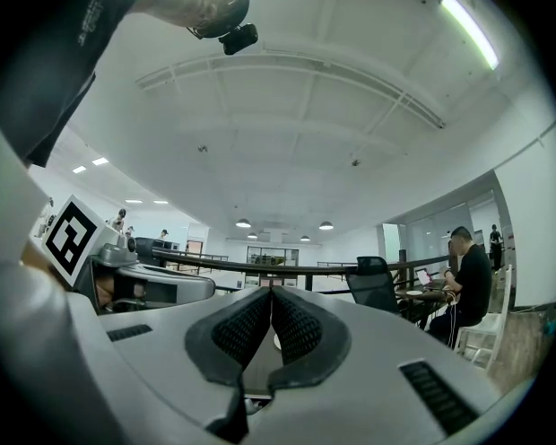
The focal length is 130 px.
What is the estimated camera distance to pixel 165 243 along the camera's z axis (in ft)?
11.744

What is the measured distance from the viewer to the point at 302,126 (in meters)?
2.310

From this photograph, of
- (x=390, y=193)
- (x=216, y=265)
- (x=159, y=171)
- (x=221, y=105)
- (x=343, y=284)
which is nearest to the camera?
(x=216, y=265)

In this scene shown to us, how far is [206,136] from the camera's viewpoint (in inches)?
97.11

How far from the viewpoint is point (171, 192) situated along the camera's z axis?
3.063m

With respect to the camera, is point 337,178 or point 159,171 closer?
point 159,171

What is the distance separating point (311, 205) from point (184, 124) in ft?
15.692

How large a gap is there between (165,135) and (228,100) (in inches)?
68.03

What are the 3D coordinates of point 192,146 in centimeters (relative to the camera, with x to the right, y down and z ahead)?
(-205.5, -182.4, 264.9)

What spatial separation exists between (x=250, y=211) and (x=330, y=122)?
4433 mm

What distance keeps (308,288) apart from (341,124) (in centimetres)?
289.7

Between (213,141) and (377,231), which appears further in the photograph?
(377,231)

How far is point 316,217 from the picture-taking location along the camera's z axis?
615.8 centimetres

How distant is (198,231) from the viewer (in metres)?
5.229

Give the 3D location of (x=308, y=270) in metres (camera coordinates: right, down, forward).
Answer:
(0.258, 0.411, 1.115)

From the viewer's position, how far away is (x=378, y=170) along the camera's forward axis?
126.29 inches

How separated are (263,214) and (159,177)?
13.846 feet

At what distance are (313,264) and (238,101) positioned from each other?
7015 millimetres

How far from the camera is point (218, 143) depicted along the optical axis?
2.697 metres

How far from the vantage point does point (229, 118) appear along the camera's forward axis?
214.2 centimetres

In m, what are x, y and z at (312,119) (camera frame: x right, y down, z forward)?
(0.674, -1.954, 2.169)

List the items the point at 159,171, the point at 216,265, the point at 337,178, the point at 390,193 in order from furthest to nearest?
1. the point at 337,178
2. the point at 390,193
3. the point at 159,171
4. the point at 216,265

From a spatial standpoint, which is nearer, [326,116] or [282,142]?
[326,116]
